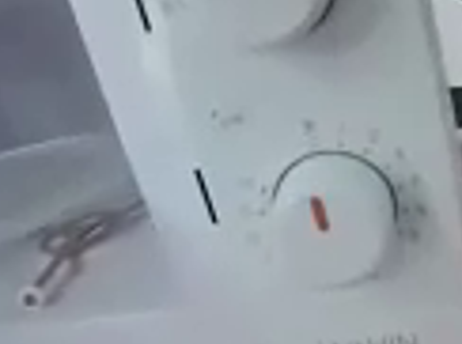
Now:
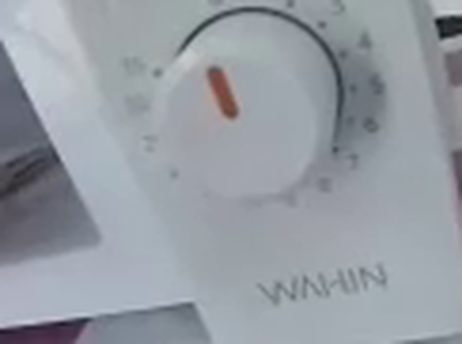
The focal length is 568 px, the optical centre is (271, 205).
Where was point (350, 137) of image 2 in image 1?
[400, 245]
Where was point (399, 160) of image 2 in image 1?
[434, 261]
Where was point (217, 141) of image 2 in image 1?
[312, 247]
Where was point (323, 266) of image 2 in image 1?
[371, 334]
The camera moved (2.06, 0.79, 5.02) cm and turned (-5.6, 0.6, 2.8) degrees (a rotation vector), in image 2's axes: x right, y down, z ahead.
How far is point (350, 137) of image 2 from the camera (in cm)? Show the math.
In image 1: (400, 245)
Lens distortion: small
With the camera's turn undone = (400, 245) rotated by (5.6, -0.6, -2.8) degrees = (394, 183)
Disparity in y = 183 − 137 = 46 px
Pixels from centre = 183 − 205 = -22 px
Depth = (focal length × move down − pixels from centre × move ahead) / disparity = (568 × 0.79 − (-22) × 5.02) / 46 = (448.72 − (-110.44)) / 46 = 559.16 / 46 = 12.2 cm
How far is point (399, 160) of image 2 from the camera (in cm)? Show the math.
In image 1: (434, 261)
Lens distortion: small
With the camera's turn undone = (434, 261) rotated by (5.6, -0.6, -2.8) degrees = (428, 197)
Disparity in y = 197 − 160 = 37 px
Pixels from centre = 197 − 205 = -8 px
Depth = (focal length × move down − pixels from centre × move ahead) / disparity = (568 × 0.79 − (-8) × 5.02) / 37 = (448.72 − (-40.16)) / 37 = 488.88 / 37 = 13.2 cm
